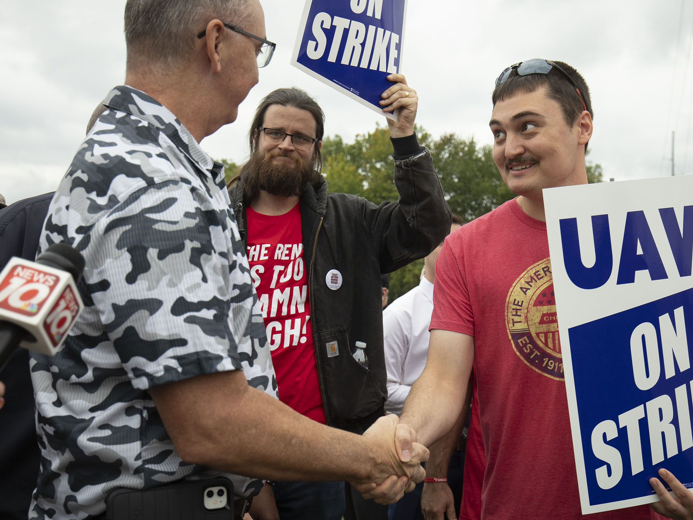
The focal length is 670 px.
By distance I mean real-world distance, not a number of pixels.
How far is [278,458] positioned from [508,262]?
1.11 metres

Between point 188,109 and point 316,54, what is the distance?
3.27 feet

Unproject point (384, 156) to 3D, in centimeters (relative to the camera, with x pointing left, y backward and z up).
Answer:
(-247, -4326, 667)

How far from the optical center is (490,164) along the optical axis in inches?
1601

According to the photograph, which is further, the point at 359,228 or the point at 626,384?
the point at 359,228

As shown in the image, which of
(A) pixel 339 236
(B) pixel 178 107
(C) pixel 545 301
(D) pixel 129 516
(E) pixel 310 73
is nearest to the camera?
(D) pixel 129 516

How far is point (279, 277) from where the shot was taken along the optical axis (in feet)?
10.4

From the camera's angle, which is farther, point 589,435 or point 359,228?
point 359,228

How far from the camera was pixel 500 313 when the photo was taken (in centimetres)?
225

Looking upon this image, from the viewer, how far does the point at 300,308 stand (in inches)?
124

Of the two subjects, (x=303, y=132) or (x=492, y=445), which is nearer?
(x=492, y=445)

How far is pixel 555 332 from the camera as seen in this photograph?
2.18 metres

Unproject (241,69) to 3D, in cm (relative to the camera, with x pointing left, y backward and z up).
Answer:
(29, -194, 54)

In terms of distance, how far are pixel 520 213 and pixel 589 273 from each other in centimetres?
45

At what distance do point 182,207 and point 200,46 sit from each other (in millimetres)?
587

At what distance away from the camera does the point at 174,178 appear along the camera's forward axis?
1.55 metres

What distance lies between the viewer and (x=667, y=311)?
6.61ft

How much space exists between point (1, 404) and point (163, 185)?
55 centimetres

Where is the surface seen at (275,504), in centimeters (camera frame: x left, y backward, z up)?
(30, -294, -105)

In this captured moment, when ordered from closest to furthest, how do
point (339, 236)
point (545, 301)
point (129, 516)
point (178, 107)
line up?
1. point (129, 516)
2. point (178, 107)
3. point (545, 301)
4. point (339, 236)

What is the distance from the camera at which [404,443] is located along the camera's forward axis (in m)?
2.03

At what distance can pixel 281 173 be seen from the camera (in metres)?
3.30

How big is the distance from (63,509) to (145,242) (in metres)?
0.67
